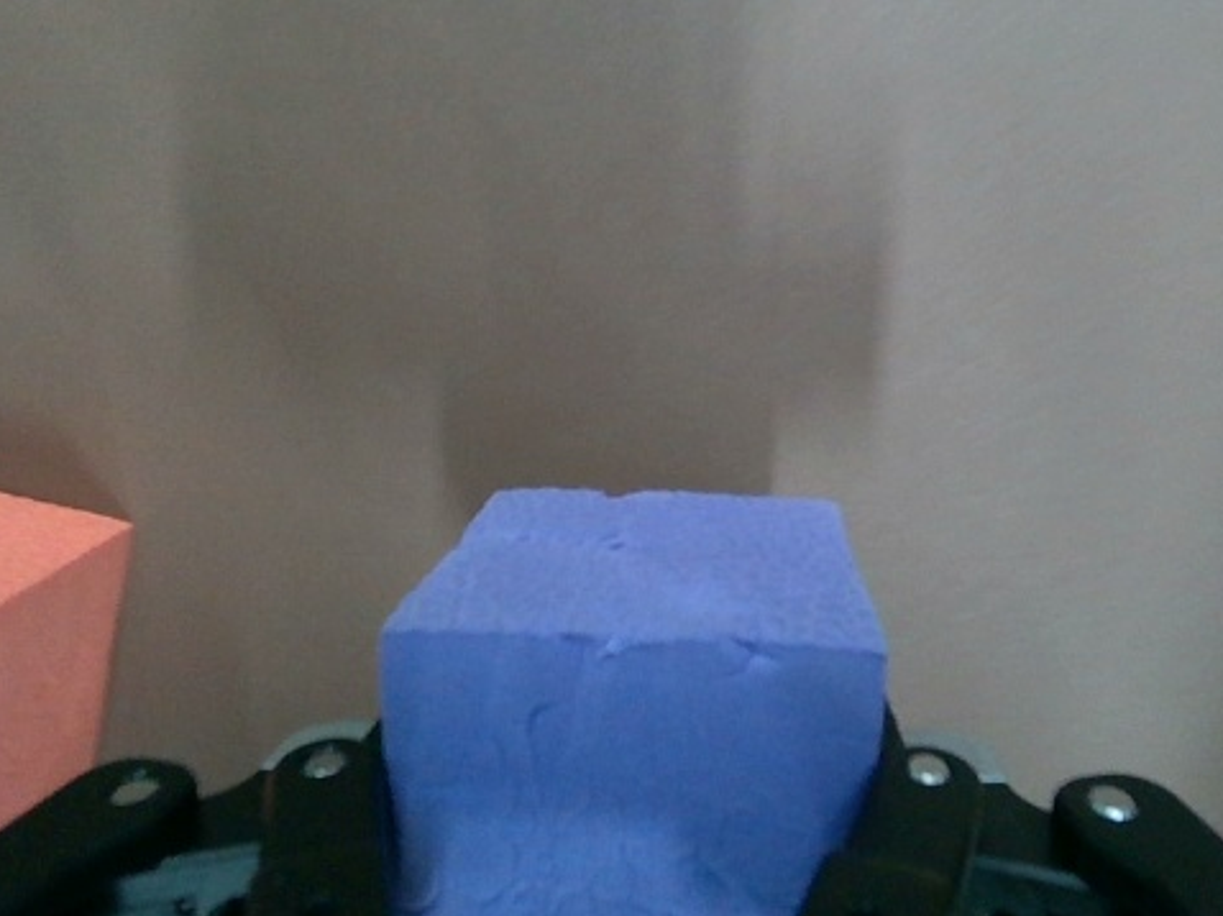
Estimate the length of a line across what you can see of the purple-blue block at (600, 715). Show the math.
Actual size ≈ 5.6 cm
Endpoints: (385, 715), (881, 715)
Size in pixels = 881 - 385 = 496 px
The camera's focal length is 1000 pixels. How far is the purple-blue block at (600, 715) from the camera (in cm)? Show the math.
Distance = focal length · actual size / size in pixels = 1000 · 5.6 / 496 = 11.3 cm
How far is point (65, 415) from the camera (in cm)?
21.7
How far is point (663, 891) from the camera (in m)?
0.112
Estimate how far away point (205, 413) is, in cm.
21.6
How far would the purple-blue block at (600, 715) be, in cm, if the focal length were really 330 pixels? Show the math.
Distance = focal length · actual size / size in pixels = 330 · 5.6 / 496 = 3.7 cm
